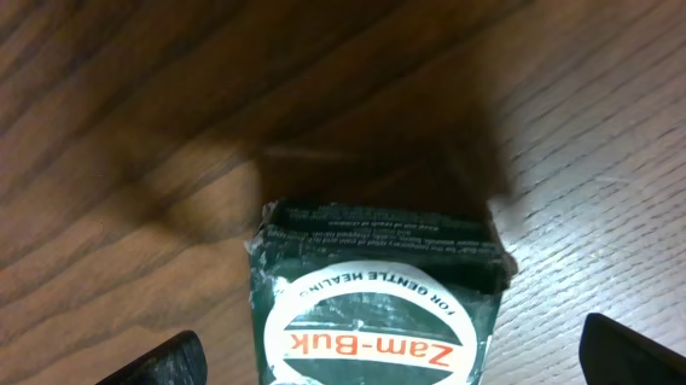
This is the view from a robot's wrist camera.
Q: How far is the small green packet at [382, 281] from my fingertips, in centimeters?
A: 1.9 centimeters
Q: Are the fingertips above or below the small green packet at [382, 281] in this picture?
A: below
